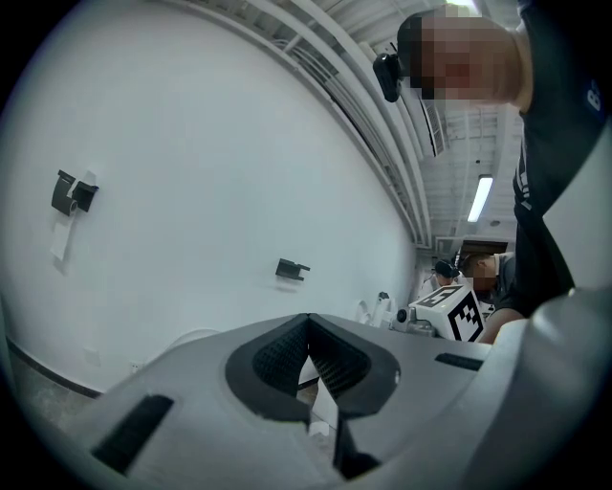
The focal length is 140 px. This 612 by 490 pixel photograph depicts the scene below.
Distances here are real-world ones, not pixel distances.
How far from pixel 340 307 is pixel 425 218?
2278 mm

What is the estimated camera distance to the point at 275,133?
29.23 inches

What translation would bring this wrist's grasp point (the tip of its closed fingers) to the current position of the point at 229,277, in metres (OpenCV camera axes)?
(-0.373, 0.105, 0.521)

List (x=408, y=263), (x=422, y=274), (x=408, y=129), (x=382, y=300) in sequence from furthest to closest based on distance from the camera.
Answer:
(x=422, y=274) → (x=408, y=263) → (x=382, y=300) → (x=408, y=129)

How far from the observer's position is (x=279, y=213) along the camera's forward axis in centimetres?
79.5

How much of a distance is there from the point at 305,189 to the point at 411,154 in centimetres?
130.5

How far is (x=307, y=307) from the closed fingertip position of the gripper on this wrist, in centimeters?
93.1

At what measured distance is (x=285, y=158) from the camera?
2.620 ft

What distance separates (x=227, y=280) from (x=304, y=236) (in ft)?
1.70

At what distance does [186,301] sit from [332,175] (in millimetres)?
1229

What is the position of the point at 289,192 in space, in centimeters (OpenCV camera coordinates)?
(-10.4, -30.4, 83.1)

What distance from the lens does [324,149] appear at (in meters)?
1.02

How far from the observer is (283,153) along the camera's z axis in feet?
2.58

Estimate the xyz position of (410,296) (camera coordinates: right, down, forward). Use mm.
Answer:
(3073, 1554, 3605)

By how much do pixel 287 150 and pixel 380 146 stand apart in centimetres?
120.2

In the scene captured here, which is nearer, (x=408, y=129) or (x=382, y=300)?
(x=408, y=129)

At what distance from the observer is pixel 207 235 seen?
1.841ft

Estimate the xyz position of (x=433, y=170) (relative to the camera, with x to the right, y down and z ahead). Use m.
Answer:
(1.818, -1.048, 1.543)

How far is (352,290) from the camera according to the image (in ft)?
4.32

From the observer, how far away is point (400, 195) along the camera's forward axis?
202.9 centimetres

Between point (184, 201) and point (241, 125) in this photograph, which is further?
point (241, 125)

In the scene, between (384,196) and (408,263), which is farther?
(408,263)

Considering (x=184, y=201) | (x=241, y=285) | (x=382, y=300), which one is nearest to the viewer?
(x=184, y=201)

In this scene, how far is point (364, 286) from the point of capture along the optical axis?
1.49 meters

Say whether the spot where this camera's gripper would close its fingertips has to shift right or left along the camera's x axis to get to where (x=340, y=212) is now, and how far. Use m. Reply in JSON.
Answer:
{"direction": "right", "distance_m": 0.273}

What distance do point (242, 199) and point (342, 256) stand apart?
2.889 ft

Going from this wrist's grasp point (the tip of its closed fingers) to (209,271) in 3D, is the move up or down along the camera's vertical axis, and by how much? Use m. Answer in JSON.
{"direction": "down", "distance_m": 0.070}
